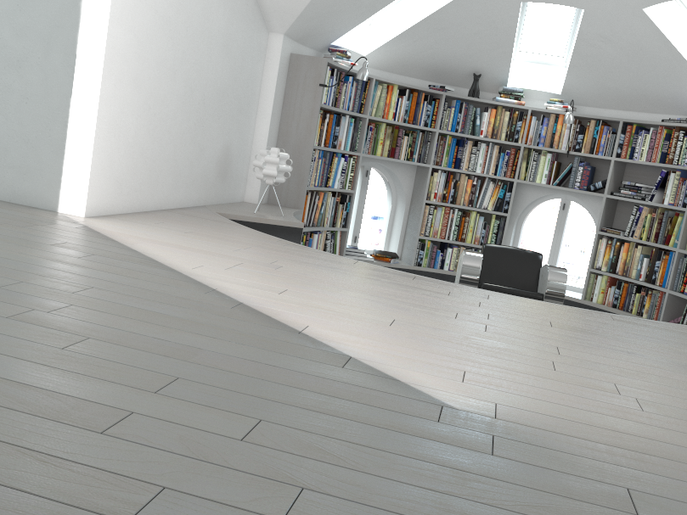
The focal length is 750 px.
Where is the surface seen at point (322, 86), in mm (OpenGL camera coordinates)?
(-189, 1514, -6664)

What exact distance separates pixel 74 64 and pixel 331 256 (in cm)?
174

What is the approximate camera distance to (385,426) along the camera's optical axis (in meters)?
1.73

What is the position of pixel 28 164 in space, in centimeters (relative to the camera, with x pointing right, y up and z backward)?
(-175, 52, -415)

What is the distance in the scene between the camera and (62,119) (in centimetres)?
408

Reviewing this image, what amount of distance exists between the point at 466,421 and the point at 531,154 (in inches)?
262

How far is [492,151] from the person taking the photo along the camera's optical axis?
8.18m

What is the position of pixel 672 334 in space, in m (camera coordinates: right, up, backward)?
(1.57, -0.37, -3.62)

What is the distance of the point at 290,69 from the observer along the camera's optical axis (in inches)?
264

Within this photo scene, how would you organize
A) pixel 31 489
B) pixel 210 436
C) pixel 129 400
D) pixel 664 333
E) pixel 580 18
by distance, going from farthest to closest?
pixel 580 18
pixel 664 333
pixel 129 400
pixel 210 436
pixel 31 489

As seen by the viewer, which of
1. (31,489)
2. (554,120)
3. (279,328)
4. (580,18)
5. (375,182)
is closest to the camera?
(31,489)

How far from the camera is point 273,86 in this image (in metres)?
6.48

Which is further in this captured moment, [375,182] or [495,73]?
[375,182]

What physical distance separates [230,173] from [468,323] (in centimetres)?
358

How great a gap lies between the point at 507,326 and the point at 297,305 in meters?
0.91

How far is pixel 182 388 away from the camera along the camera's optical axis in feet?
5.73

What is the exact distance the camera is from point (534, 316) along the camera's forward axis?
3479 mm

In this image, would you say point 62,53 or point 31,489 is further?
point 62,53

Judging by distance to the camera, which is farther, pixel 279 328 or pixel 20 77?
pixel 20 77

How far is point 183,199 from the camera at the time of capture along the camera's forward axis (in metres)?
5.35

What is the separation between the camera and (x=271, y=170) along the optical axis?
5.77 metres

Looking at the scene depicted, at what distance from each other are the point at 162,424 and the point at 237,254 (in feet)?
7.41

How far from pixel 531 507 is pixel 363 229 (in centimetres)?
2701
